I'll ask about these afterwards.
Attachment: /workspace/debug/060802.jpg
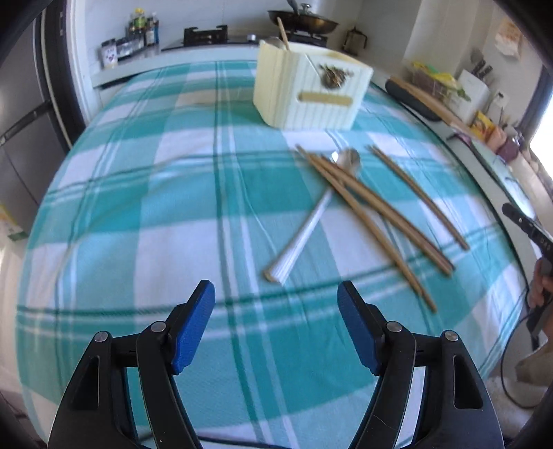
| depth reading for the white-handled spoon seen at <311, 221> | 211 mm. |
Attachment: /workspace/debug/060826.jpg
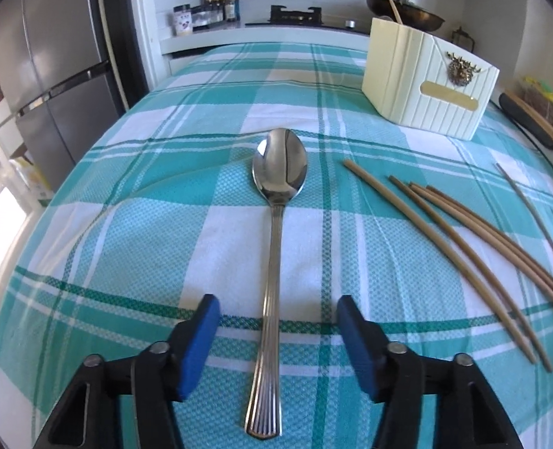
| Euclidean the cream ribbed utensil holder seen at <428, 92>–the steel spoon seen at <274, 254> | 259 mm. |
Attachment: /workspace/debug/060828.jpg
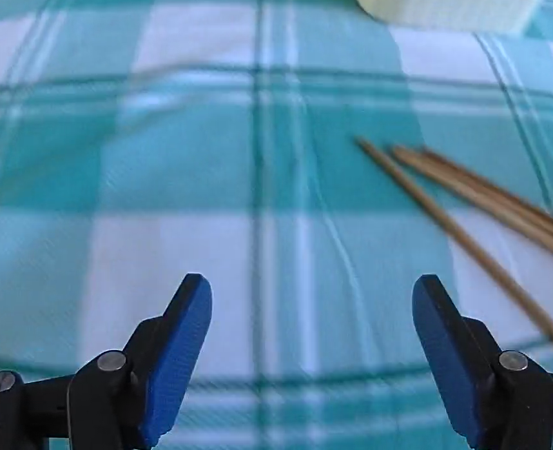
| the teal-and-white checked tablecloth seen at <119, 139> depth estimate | 205 mm. |
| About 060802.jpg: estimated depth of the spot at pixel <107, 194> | 193 mm. |
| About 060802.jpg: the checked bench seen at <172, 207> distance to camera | 197 mm. |
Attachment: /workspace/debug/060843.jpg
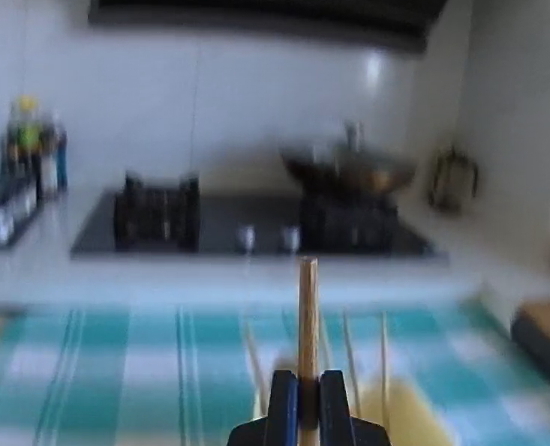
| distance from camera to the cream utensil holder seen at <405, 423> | 404 mm. |
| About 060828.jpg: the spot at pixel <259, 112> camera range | 219 mm. |
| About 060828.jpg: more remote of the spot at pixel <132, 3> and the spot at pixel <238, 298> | The spot at pixel <132, 3>. |
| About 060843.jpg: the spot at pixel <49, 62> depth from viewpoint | 1091 mm. |
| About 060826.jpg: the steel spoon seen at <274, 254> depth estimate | 141 mm. |
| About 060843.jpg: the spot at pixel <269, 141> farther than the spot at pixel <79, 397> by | 757 mm. |
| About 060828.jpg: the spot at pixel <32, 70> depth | 224 mm. |
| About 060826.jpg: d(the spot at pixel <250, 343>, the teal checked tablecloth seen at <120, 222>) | 129 mm. |
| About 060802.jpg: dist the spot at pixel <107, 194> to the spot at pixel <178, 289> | 154 mm. |
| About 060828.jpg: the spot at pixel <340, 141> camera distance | 215 mm. |
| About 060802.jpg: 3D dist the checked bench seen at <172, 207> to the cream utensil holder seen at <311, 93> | 237 mm. |
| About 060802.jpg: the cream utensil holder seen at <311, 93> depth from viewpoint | 256 mm. |
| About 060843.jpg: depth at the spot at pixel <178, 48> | 1158 mm. |
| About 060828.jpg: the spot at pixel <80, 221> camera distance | 184 mm. |
